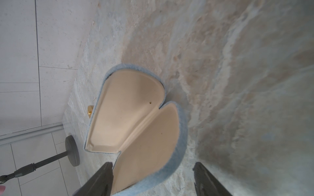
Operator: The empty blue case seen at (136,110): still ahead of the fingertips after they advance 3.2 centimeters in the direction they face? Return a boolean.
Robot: true
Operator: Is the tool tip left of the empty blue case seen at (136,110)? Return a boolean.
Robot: false
